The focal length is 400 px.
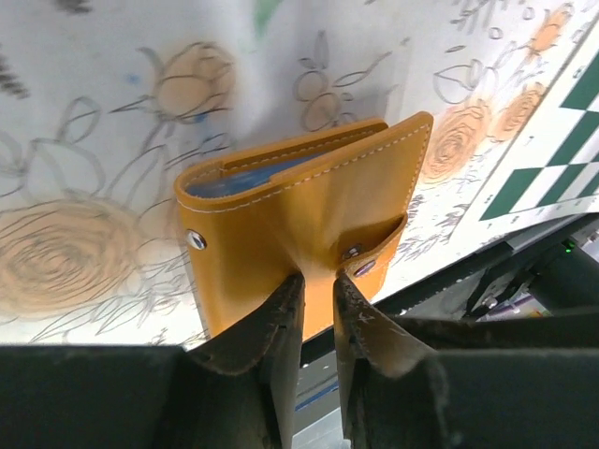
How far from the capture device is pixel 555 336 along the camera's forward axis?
9.0cm

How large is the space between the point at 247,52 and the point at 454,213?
158mm

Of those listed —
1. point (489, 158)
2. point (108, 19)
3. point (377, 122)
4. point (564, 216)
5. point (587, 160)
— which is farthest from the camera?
point (564, 216)

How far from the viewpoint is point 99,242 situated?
0.107 metres

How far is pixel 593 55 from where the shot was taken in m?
0.177

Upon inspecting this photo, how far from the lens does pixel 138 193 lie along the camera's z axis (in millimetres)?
104

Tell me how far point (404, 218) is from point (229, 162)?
0.075 m

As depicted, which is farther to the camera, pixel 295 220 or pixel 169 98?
pixel 295 220

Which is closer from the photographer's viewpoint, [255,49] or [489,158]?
[255,49]

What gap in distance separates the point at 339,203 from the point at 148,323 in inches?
3.05

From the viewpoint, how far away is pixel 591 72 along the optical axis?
0.186 meters

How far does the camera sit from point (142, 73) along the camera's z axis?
0.085 metres

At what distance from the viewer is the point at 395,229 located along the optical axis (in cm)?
15.4

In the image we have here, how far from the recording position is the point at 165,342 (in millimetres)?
153

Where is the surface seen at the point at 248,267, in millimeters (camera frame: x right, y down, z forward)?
(-15, 13, 120)

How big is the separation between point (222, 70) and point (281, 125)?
0.025 m

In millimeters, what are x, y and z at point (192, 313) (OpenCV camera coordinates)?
(-39, 33, 150)

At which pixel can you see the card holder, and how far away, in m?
[296, 215], 0.114 m
